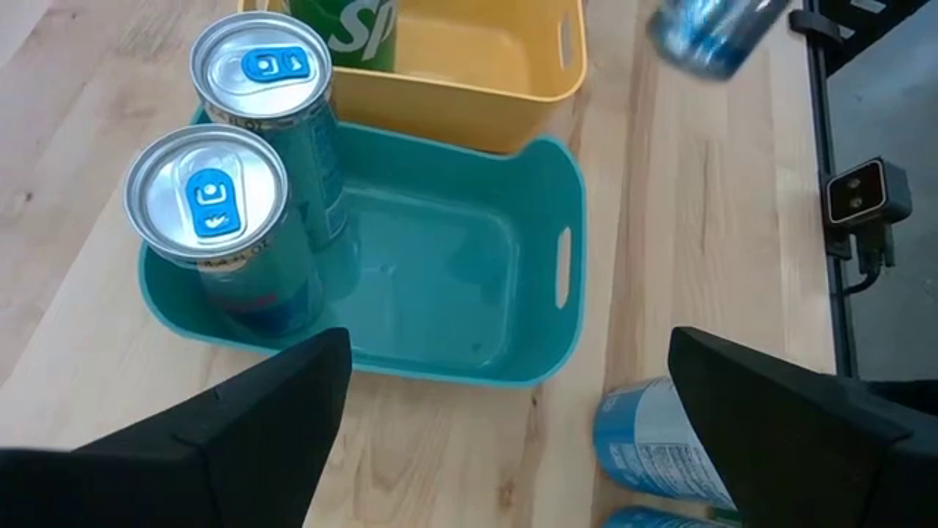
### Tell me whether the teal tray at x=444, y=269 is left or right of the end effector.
left

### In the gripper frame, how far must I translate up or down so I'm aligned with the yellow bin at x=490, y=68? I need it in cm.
up 8

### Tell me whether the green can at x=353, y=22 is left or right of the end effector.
left

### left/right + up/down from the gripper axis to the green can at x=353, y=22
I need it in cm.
left 8 and up 9

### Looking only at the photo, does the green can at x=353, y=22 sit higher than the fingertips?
yes

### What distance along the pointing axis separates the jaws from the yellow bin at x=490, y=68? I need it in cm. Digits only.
32

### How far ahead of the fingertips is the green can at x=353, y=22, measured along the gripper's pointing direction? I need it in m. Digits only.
0.19

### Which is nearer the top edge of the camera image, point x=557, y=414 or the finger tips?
the finger tips

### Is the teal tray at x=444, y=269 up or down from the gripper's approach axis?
down

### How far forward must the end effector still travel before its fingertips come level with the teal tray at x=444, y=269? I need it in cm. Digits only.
20

